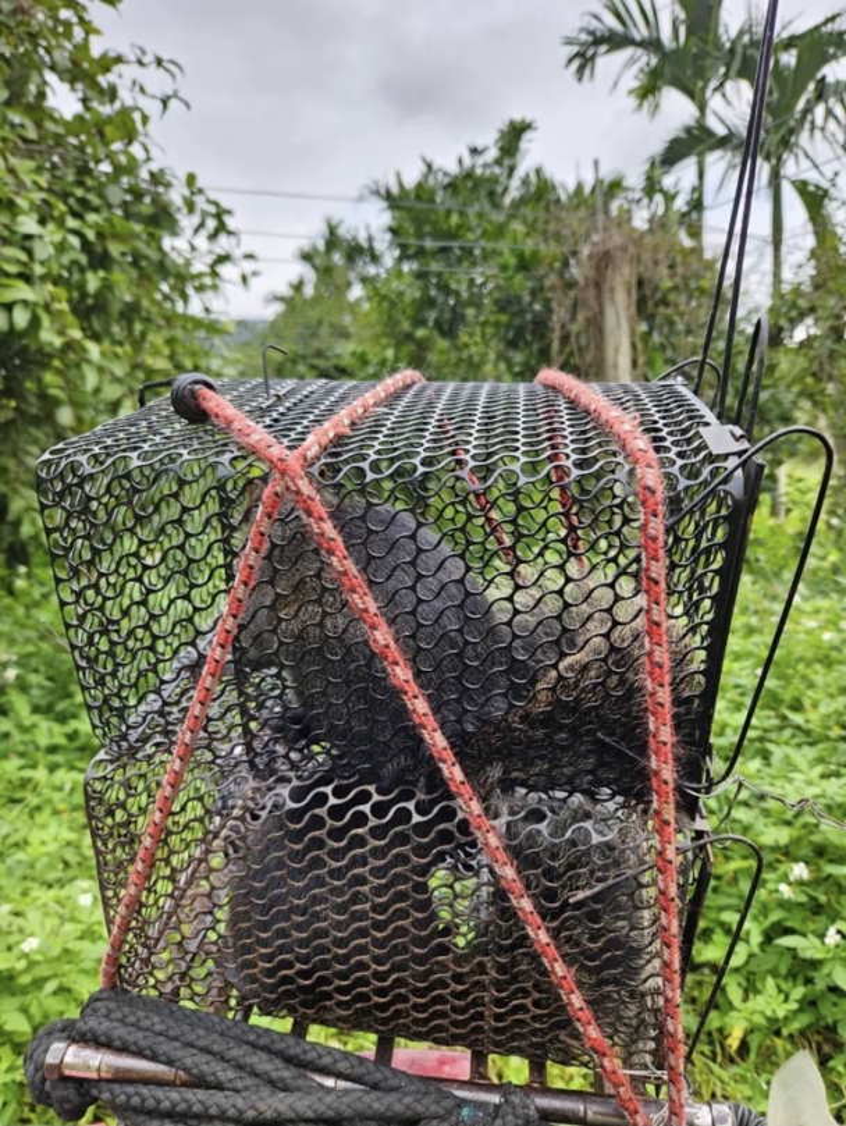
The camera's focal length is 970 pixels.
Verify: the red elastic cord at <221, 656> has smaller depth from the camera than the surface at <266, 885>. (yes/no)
Yes
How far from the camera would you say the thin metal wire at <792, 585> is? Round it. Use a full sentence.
The thin metal wire at <792, 585> is at a depth of 40 centimeters.
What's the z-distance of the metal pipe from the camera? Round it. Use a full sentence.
The metal pipe has a depth from the camera of 41 centimeters.
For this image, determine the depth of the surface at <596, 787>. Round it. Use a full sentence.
The depth of the surface at <596, 787> is 43 centimeters.
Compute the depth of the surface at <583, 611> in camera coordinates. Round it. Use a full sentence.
The camera is separated from the surface at <583, 611> by 43 centimeters.
